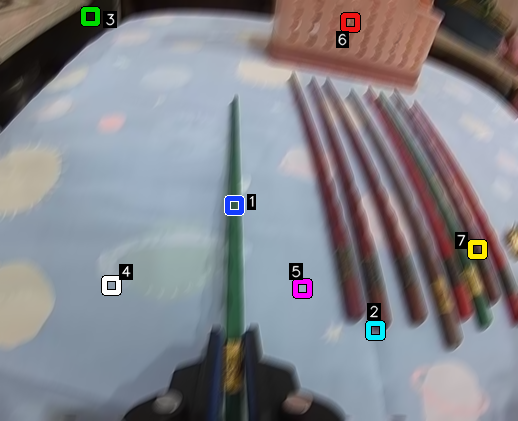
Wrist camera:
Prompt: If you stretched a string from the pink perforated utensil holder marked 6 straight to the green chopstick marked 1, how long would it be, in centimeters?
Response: Approximately 25.3 cm.

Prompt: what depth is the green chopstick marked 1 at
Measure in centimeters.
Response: Approximately 17.7 cm.

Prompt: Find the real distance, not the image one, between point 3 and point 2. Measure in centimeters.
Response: Approximately 63.6 cm.

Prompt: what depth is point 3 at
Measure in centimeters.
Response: Approximately 46.7 cm.

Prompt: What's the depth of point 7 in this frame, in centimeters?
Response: Approximately 18.8 cm.

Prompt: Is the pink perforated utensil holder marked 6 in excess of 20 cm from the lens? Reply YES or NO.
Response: YES.

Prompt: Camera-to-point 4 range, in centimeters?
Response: Approximately 13.9 cm.

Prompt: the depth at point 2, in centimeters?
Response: Approximately 14.4 cm.

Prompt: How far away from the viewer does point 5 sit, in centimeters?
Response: Approximately 15.4 cm.

